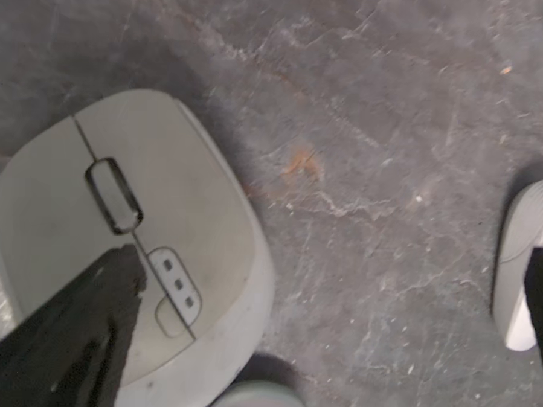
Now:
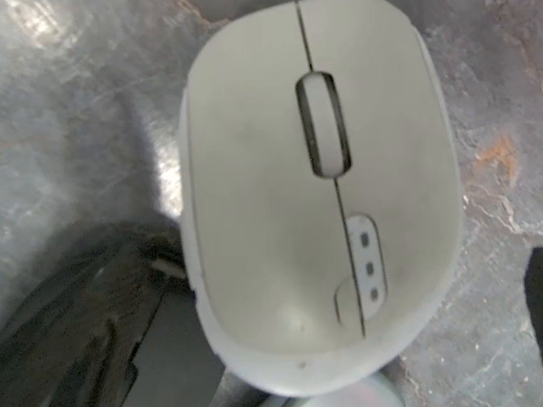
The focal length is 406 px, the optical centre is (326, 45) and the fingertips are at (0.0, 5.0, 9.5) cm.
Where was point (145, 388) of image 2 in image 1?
out of view
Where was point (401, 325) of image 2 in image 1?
[227, 317]
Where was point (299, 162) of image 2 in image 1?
[98, 230]
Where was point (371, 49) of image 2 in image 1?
[141, 126]
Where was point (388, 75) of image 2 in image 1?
[159, 141]
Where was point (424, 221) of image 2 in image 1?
[218, 233]
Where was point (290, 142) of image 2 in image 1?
[87, 218]
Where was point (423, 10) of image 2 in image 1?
[195, 82]
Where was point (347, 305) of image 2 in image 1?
[168, 319]
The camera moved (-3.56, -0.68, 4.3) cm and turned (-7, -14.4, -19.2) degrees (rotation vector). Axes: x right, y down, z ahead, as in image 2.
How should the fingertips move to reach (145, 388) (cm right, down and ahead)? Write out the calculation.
Match in image 1: out of view, so can't triangulate
Estimated depth ≈ 10.0 cm
Right of the camera ≈ -4.5 cm
Down from the camera ≈ 7.9 cm
From the fingertips = (right, down, depth) - fingertips = (-4.5, 7.9, 10.0) - (0.0, 5.0, 9.5) = (-4.5, 2.9, 0.5) cm
Between the fingers? no
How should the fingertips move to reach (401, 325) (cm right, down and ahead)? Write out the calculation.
Match in image 1: (227, 317)
Lens distortion: small
Without the rotation = (227, 317) rotated by (7, 14.4, 19.2) degrees = (266, 214)
Disparity in x = 266 - 401 = -135 px
Pixels from centre = 266 - 326 = -60 px
Depth = (focal length × move right - pixels from centre × move ahead) / disparity = (406 × (-3.56) - (-60) × 4.3) / (-135) = (-1445.36 - (-258)) / (-135) = -1187.36 / (-135) = 8.8 cm
Right of the camera ≈ 1.6 cm
Down from the camera ≈ 5.7 cm
From the fingertips = (right, down, depth) - fingertips = (1.6, 5.7, 8.8) - (0.0, 5.0, 9.5) = (1.6, 0.7, -0.7) cm
Between the fingers? yes
